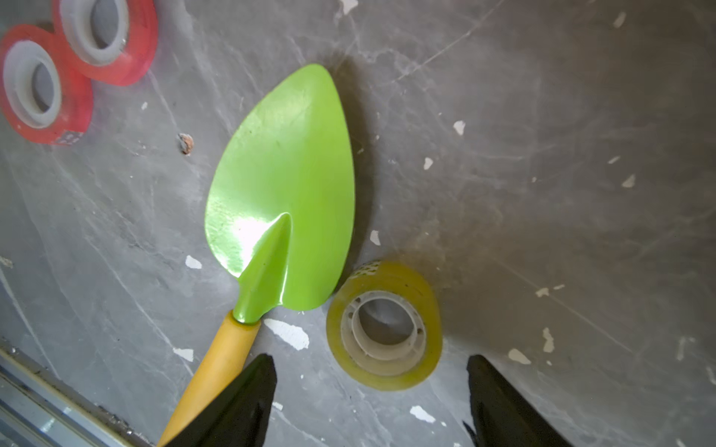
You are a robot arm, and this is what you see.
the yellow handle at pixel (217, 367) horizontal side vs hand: left
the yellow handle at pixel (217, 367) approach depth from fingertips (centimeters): 1.7
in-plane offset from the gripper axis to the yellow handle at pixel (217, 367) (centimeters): left: 7.2 / down: 2.4
